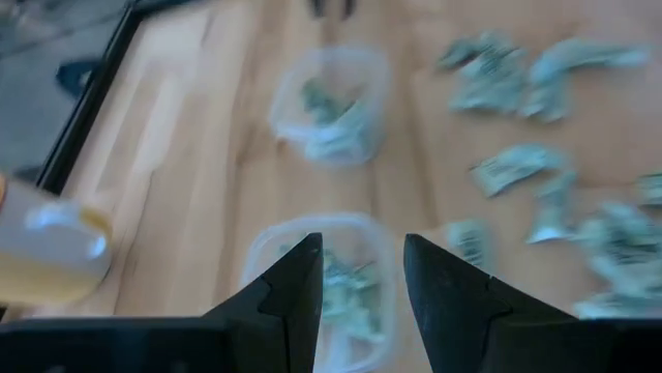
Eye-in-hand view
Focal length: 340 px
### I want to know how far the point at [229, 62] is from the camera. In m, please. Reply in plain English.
The camera sees the point at [229, 62] at a depth of 0.407 m.

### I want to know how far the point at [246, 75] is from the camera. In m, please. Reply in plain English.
The camera sees the point at [246, 75] at a depth of 0.383 m.

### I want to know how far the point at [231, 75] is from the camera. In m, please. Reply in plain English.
The camera sees the point at [231, 75] at a depth of 0.392 m.

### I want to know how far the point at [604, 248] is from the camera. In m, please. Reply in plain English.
The camera sees the point at [604, 248] at a depth of 0.183 m.

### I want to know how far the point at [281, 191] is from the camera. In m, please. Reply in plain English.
The camera sees the point at [281, 191] at a depth of 0.286 m.

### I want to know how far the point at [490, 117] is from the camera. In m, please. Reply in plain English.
The camera sees the point at [490, 117] at a depth of 0.260 m.

